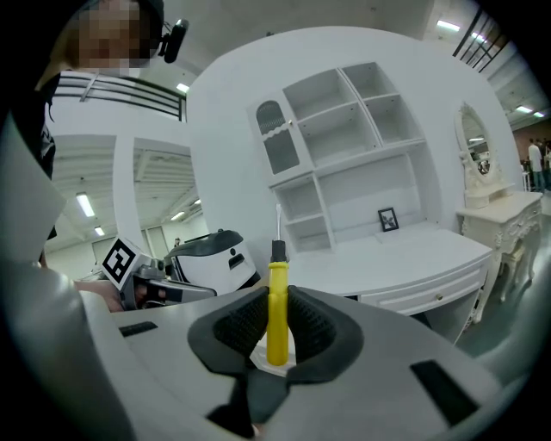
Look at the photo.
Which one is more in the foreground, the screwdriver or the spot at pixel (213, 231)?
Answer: the screwdriver
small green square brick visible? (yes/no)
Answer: no
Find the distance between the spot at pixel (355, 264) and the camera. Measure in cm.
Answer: approximately 54.4 centimeters
